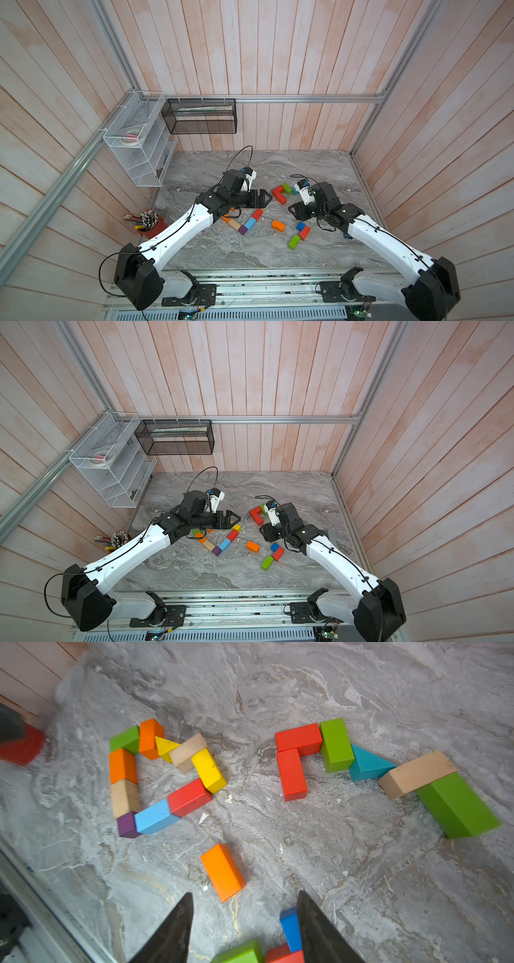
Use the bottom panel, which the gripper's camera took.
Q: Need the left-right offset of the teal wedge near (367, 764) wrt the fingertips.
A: right 14.6 centimetres
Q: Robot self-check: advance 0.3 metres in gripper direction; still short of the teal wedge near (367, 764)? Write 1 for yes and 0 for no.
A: 0
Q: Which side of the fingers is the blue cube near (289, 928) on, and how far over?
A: right 4.5 centimetres
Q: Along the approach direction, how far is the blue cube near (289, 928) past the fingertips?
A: 5.2 centimetres
